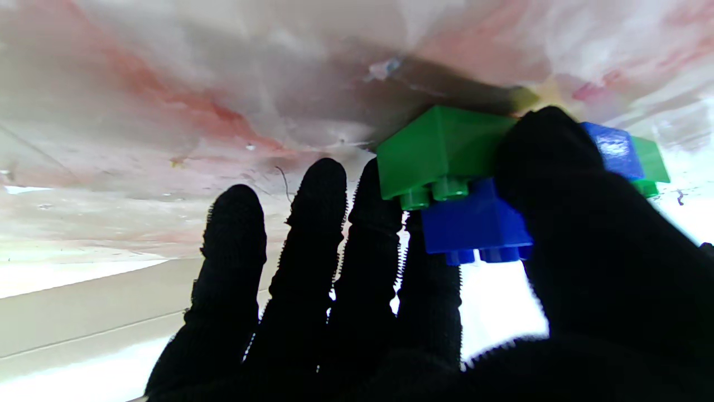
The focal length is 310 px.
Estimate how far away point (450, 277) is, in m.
0.11
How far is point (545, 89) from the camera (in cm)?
8.4
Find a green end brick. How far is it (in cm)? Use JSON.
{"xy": [437, 154], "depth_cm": 8.1}
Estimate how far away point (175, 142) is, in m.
0.09
